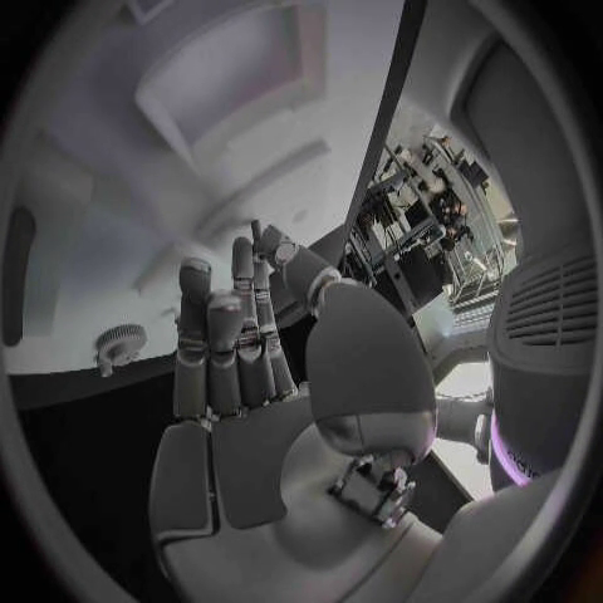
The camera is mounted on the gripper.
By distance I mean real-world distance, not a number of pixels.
The Euclidean distance from the spot at pixel column 214, row 195 to the spot at pixel column 274, row 122 measures 5.2 cm.
The range from the camera to the spot at pixel column 381, row 199 is 100.6 cm.
The distance from the camera to the spot at pixel column 385, row 200 comes out to 103.1 cm.
Between the spot at pixel column 216, row 137 and the spot at pixel column 214, row 195, the nearer to the camera turns out to be the spot at pixel column 216, row 137.
Of the spot at pixel column 269, row 152 and the spot at pixel column 254, row 216, the lower depth value goes to the spot at pixel column 269, row 152.
